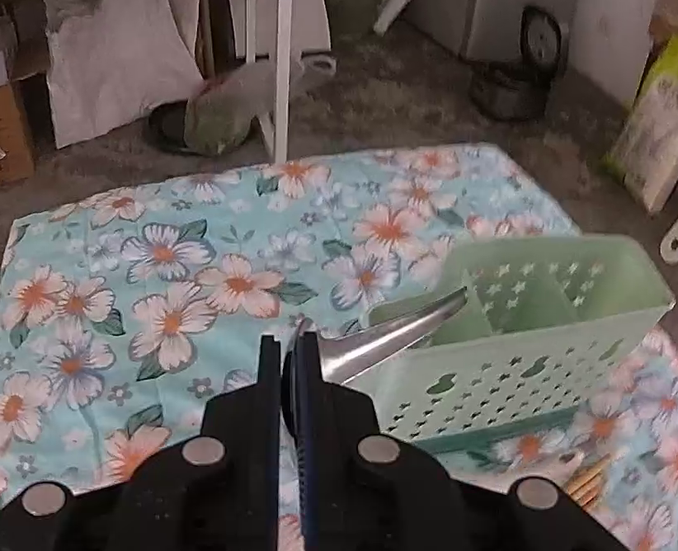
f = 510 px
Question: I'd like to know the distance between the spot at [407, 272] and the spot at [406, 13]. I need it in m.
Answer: 2.198

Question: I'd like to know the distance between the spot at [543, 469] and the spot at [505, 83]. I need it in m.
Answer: 1.515

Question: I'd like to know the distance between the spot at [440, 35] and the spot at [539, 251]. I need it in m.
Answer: 2.082

